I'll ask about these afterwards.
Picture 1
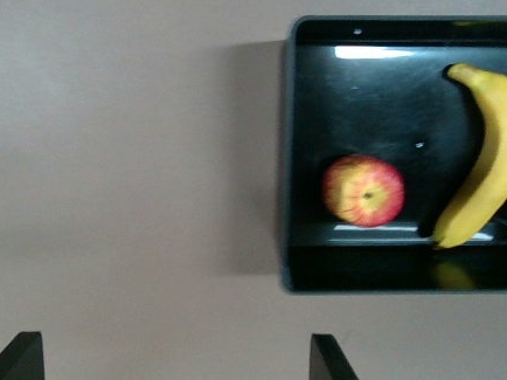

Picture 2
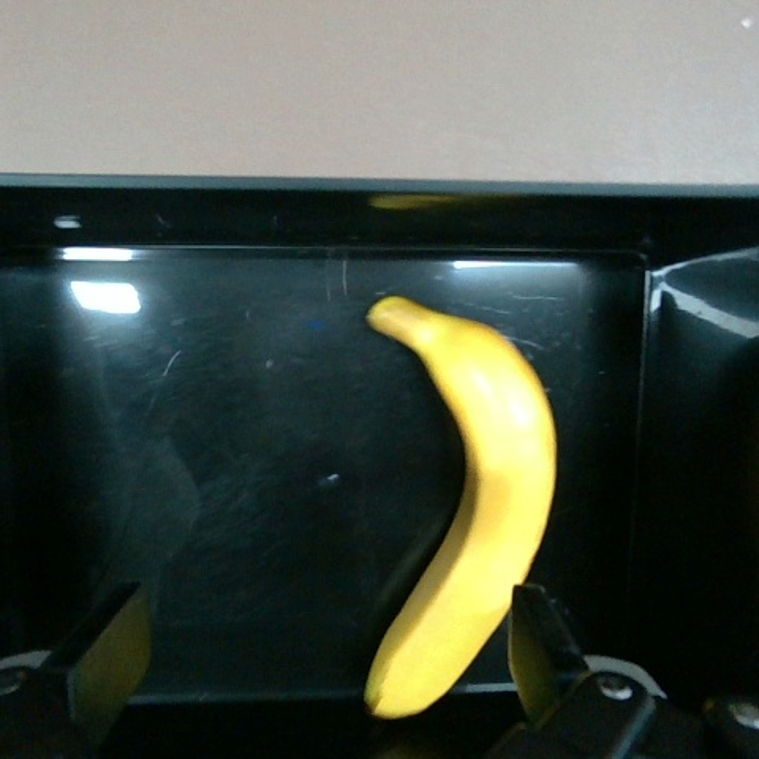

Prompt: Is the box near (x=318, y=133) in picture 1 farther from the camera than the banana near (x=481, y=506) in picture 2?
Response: yes

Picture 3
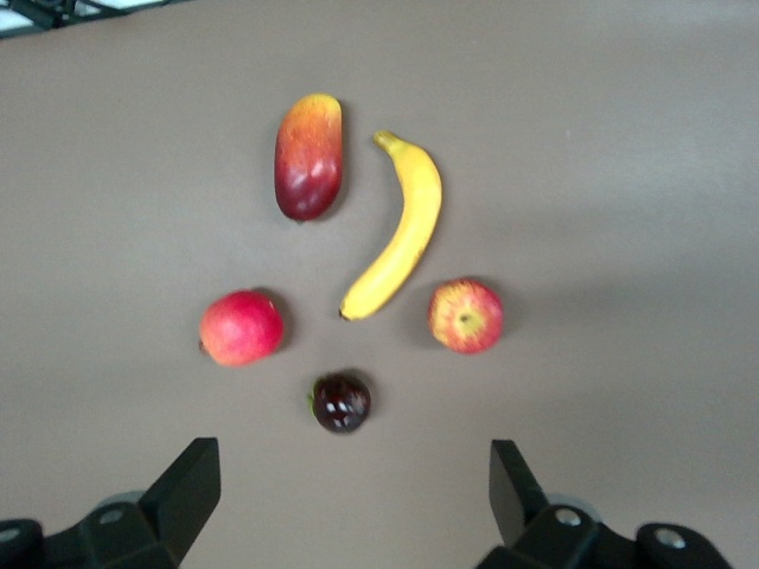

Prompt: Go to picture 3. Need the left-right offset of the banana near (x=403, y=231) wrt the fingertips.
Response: right 2.9 cm

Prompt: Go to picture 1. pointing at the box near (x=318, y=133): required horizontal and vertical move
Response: right 13.0 cm / up 9.0 cm

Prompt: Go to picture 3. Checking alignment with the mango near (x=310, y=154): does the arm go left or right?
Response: left

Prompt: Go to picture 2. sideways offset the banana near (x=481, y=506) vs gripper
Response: right 5.7 cm

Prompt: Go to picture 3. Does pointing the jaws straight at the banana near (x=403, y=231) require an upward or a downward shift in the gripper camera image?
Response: up

